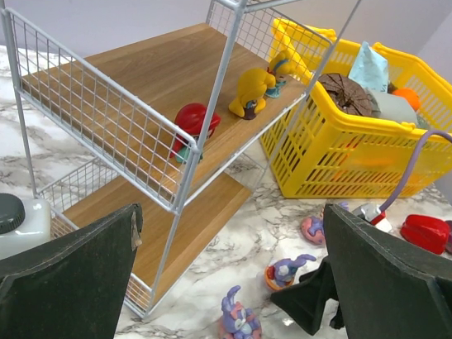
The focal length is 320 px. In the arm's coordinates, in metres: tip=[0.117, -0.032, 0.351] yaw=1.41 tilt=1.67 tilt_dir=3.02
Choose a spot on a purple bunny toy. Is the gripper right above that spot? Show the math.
Purple bunny toy: pixel (240, 327)
Going straight down, the gripper lands: below the image
Gap right in the image ≈ 0.105 m
Gap up in the image ≈ 0.064 m
Image right, in the arm's axes = (cos(yaw), sin(yaw)) = (cos(1.41), sin(1.41)) = (0.160, 0.987)
Image up, in the arm's axes = (-sin(yaw), cos(yaw)) = (-0.987, 0.160)
Move = gap right × image right + gap up × image up = 0.105 × (0.160, 0.987) + 0.064 × (-0.987, 0.160) = (-0.046, 0.114) m
New position = tip + move = (0.117, -0.032) + (-0.046, 0.114) = (0.071, 0.082) m
Length of the move = √((-0.046)² + 0.114²) = 0.123 m
Lined up (within 0.02 m)? 0.123 ≥ 0.02, so no
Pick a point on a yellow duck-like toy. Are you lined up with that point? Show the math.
Yellow duck-like toy: pixel (254, 81)
Going straight down, the gripper lands: below the image
Gap right in the image ≈ 0.030 m
Gap up in the image ≈ 0.207 m
Image right, in the arm's axes = (cos(yaw), sin(yaw)) = (cos(1.41), sin(1.41)) = (0.160, 0.987)
Image up, in the arm's axes = (-sin(yaw), cos(yaw)) = (-0.987, 0.160)
Move = gap right × image right + gap up × image up = 0.030 × (0.160, 0.987) + 0.207 × (-0.987, 0.160) = (-0.200, 0.063) m
New position = tip + move = (0.117, -0.032) + (-0.200, 0.063) = (-0.083, 0.031) m
Length of the move = √((-0.200)² + 0.063²) = 0.210 m
Lined up (within 0.02 m)? 0.210 ≥ 0.02, so no
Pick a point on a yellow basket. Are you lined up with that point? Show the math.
Yellow basket: pixel (335, 154)
Going straight down, the gripper lands: below the image
Gap right in the image ≈ 0.237 m
Gap up in the image ≈ 0.327 m
Image right, in the arm's axes = (cos(yaw), sin(yaw)) = (cos(1.41), sin(1.41)) = (0.160, 0.987)
Image up, in the arm's axes = (-sin(yaw), cos(yaw)) = (-0.987, 0.160)
Move = gap right × image right + gap up × image up = 0.237 × (0.160, 0.987) + 0.327 × (-0.987, 0.160) = (-0.285, 0.286) m
New position = tip + move = (0.117, -0.032) + (-0.285, 0.286) = (-0.168, 0.254) m
Length of the move = √((-0.285)² + 0.286²) = 0.404 m
Lined up (within 0.02 m)? 0.404 ≥ 0.02, so no
